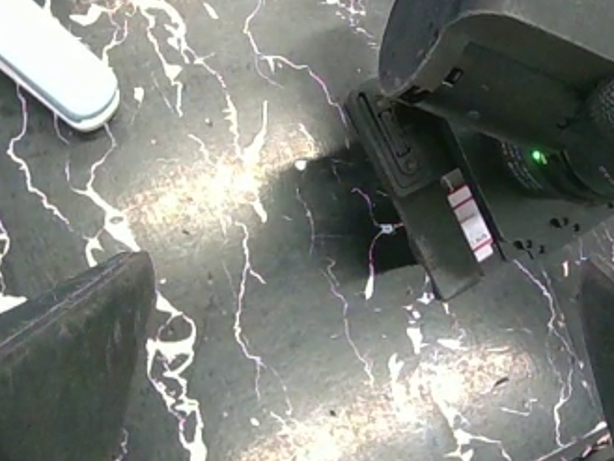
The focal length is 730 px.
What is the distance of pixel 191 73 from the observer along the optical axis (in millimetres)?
387

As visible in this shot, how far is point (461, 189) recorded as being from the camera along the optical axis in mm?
316

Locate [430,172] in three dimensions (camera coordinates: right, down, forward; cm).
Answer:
(5.2, -2.4, 30.5)

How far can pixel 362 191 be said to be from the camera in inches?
15.59

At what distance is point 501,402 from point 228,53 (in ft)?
0.79

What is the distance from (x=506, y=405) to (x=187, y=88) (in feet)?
0.79

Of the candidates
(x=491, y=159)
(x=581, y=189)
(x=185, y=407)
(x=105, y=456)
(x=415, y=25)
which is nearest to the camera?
(x=105, y=456)

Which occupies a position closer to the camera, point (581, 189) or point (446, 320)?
point (581, 189)

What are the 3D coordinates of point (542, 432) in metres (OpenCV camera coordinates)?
(0.130, 0.111, 0.399)

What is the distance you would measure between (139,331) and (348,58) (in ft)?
0.93

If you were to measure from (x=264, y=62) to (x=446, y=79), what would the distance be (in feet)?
0.71

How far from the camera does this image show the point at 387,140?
0.30 meters

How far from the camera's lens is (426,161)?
0.30m

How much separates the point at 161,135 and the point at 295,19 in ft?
0.32

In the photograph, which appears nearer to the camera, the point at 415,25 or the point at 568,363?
the point at 415,25

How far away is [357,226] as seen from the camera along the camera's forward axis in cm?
39.3

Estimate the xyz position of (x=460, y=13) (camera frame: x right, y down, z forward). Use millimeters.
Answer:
(36, -51, 168)

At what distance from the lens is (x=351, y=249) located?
1.284 ft

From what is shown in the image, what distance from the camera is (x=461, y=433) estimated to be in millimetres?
391

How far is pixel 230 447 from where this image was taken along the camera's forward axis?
0.37m

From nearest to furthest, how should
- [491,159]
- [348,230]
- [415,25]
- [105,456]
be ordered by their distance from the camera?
[105,456] → [415,25] → [491,159] → [348,230]

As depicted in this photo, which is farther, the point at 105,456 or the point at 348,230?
the point at 348,230

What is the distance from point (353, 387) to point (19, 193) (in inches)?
7.54
